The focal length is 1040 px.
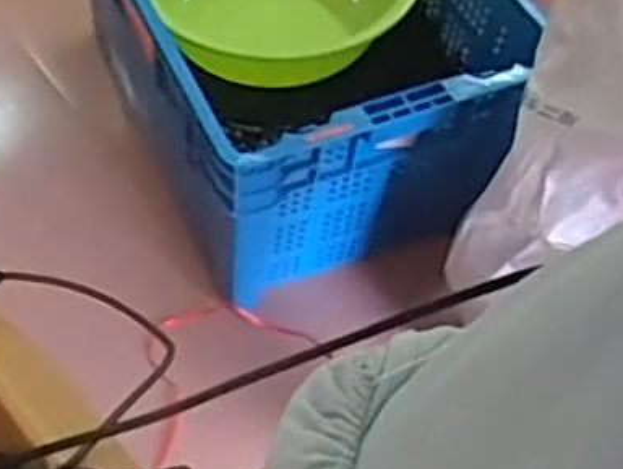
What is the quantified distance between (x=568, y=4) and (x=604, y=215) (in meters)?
0.20

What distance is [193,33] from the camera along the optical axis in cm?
125.3

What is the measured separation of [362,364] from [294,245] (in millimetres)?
904

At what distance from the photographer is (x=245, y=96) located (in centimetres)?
122.1

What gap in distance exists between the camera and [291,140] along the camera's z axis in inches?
39.49

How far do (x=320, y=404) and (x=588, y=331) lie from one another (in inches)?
3.45

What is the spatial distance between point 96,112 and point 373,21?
0.41 m

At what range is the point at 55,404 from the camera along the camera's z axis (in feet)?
1.81

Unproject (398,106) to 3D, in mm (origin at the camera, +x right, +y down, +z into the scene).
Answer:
(84, -126, 1038)

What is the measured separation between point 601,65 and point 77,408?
24.09 inches

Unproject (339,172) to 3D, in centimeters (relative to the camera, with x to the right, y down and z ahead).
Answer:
(2.9, -6.5, 110.5)

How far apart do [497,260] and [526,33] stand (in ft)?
0.84

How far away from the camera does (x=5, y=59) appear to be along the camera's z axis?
2.10 metres

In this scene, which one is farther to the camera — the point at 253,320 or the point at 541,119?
the point at 253,320

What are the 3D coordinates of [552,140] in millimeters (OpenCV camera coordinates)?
(208, -82, 940)

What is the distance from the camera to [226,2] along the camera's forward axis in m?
1.25

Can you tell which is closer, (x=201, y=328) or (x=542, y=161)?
(x=542, y=161)

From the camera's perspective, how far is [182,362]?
116.9 cm

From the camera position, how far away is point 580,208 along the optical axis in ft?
3.17

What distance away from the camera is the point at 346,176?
43.93 inches
